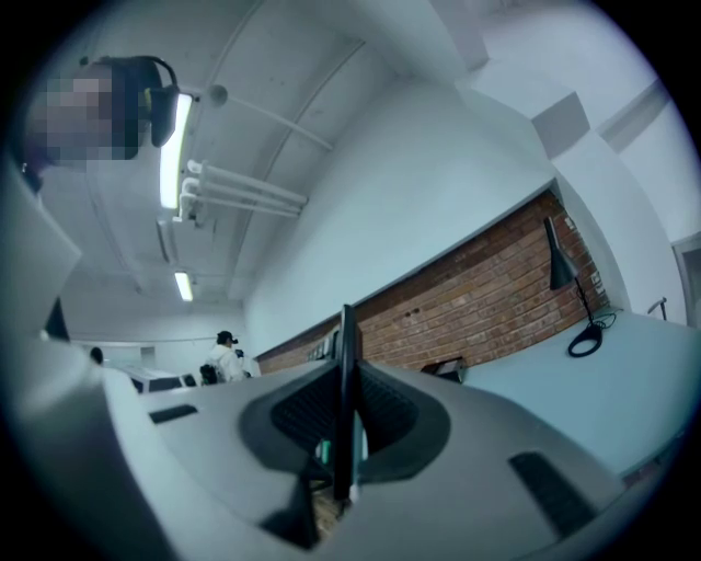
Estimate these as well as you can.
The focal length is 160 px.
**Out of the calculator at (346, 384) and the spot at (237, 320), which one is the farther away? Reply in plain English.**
It would be the spot at (237, 320).

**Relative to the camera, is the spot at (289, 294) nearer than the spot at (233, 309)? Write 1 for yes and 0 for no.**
1

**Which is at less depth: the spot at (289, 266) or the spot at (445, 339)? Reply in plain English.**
The spot at (445, 339) is nearer the lens.

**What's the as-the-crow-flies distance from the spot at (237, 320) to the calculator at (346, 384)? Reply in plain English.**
That's roughly 4.62 meters.

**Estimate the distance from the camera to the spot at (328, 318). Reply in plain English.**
About 1.42 meters.

